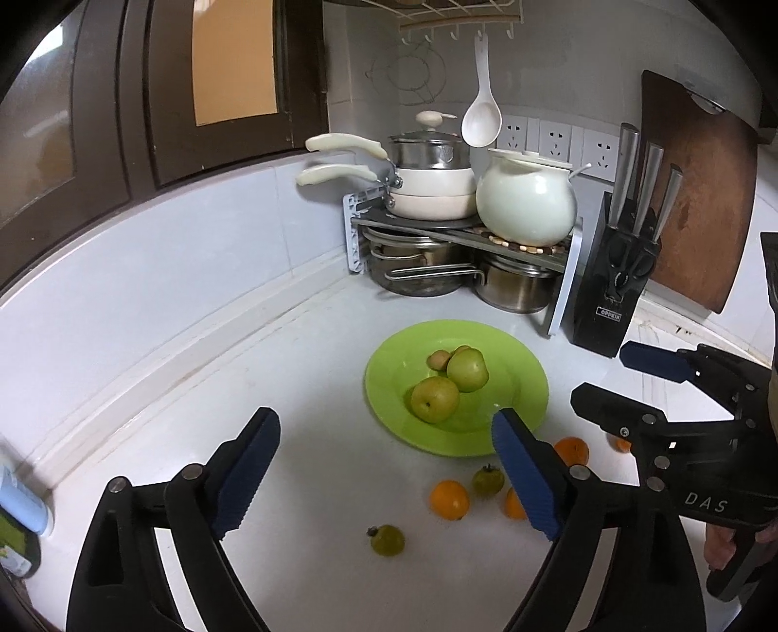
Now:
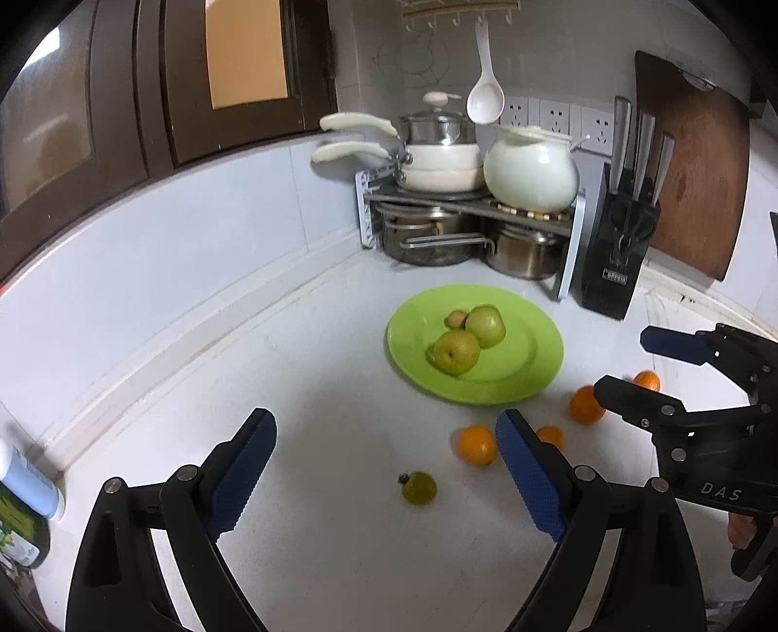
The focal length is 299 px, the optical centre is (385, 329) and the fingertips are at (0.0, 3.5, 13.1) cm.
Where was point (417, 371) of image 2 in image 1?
[394, 419]
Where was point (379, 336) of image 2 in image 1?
[358, 375]
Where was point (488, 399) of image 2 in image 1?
[465, 451]
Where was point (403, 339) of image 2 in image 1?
[382, 381]
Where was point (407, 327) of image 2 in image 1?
[387, 368]
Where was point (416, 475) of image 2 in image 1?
[385, 528]
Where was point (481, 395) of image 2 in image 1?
[457, 446]
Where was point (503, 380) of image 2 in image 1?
[483, 428]
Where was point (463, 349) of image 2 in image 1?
[441, 398]
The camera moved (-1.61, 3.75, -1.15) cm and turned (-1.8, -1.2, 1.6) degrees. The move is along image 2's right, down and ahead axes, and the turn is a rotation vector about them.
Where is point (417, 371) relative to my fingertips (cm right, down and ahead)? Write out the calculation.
In image 1: (394, 419)
Lens distortion: small
Corrected for the turn = (394, 419) rotated by (1.8, 1.2, -1.6) degrees = (403, 409)
Disparity in y = 409 − 371 = 38 px
Pixels from centre = 409 − 329 = 80 px
Depth = (focal length × move down − pixels from centre × move ahead) ÷ disparity = (299 × 3.75 − 80 × (-1.15)) ÷ 38 = (1121.25 − (-92)) ÷ 38 = 1213.25 ÷ 38 = 31.9 cm
Right of the camera = (x − centre x) × depth ÷ focal length = (417 − 385) × 31.9 ÷ 299 = 3.4 cm
Down from the camera = (y − centre y) × depth ÷ focal length = (371 − 329) × 31.9 ÷ 299 = 4.5 cm
From the fingertips = (right, down, depth) − fingertips = (3.4, 4.5, 31.9) − (0.0, 3.5, 13.1) = (3.4, 1.0, 18.8) cm
If I closed now, would that point be between the fingertips? no
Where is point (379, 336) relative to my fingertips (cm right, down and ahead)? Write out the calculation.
In image 1: (358, 375)
Lens distortion: small
Corrected for the turn = (358, 375) rotated by (1.8, 1.2, -1.6) degrees = (366, 366)
Disparity in y = 366 − 336 = 30 px
Pixels from centre = 366 − 329 = 37 px
Depth = (focal length × move down − pixels from centre × move ahead) ÷ disparity = (299 × 3.75 − 37 × (-1.15)) ÷ 30 = (1121.25 − (-42.55)) ÷ 30 = 1163.8 ÷ 30 = 38.8 cm
Right of the camera = (x − centre x) × depth ÷ focal length = (379 − 385) × 38.8 ÷ 299 = -0.8 cm
Down from the camera = (y − centre y) × depth ÷ focal length = (336 − 329) × 38.8 ÷ 299 = 0.9 cm
From the fingertips = (right, down, depth) − fingertips = (-0.8, 0.9, 38.8) − (0.0, 3.5, 13.1) = (-0.8, -2.6, 25.7) cm
If I closed now, would that point be between the fingertips? no
